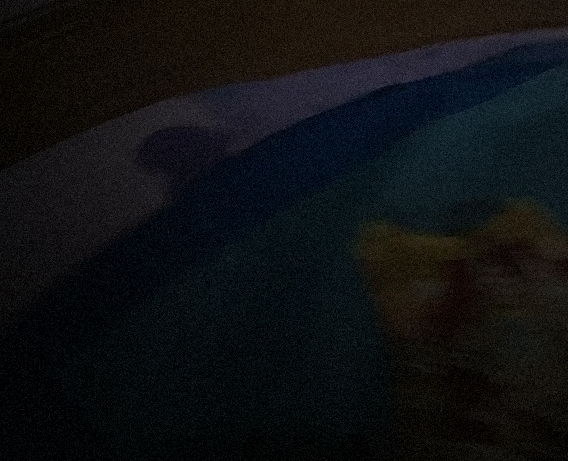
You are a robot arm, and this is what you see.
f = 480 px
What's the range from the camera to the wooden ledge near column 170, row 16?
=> Somewhere near 7.9 inches.
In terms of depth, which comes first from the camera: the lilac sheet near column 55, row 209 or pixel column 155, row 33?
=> The lilac sheet near column 55, row 209 is in front.
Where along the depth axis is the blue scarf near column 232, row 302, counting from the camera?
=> About 5.4 inches from the camera.
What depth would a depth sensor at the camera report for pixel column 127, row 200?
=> It's roughly 6.9 inches from the lens.
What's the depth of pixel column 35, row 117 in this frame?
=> It's about 7.1 inches away.
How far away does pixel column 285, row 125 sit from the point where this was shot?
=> Its depth is about 8.7 inches.
